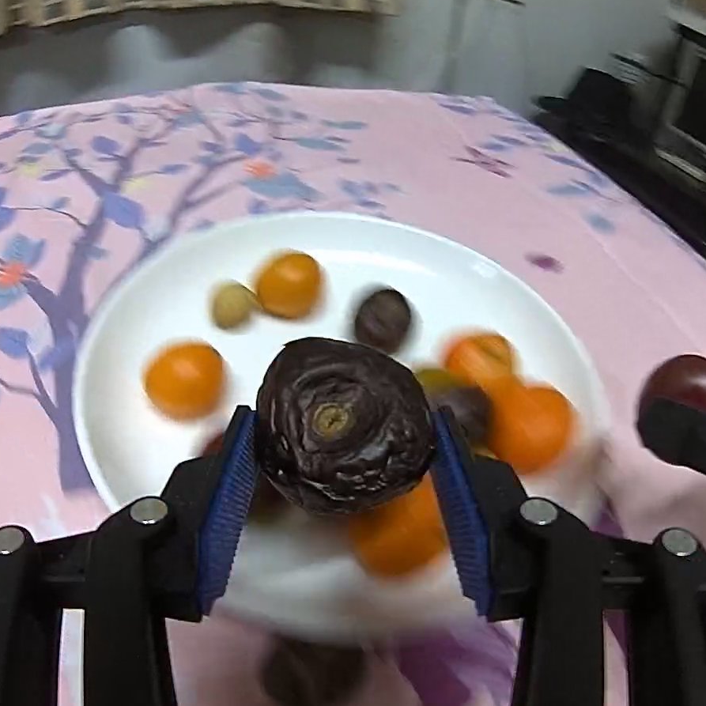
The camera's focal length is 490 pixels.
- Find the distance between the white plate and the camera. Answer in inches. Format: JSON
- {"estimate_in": 6.4}
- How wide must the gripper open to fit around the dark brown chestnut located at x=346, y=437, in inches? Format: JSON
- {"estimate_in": 1.6}
